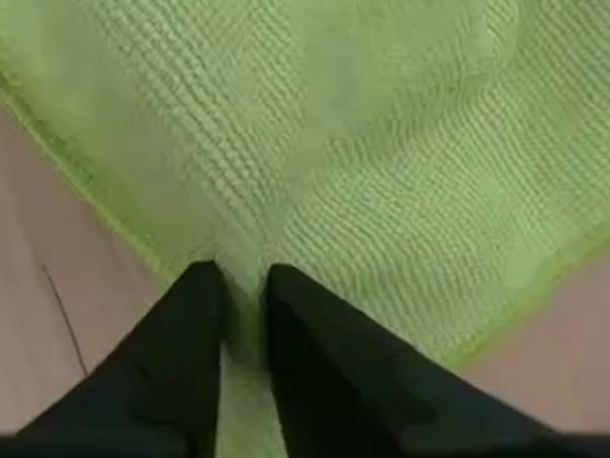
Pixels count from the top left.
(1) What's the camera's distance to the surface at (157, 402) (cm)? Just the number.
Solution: 6.1
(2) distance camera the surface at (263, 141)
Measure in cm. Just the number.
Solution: 11.3
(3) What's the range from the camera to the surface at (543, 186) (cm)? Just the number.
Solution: 15.1
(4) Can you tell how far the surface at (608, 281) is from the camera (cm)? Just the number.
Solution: 18.9
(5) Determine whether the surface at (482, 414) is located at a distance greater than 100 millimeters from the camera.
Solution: no
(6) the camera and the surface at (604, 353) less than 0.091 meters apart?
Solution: no
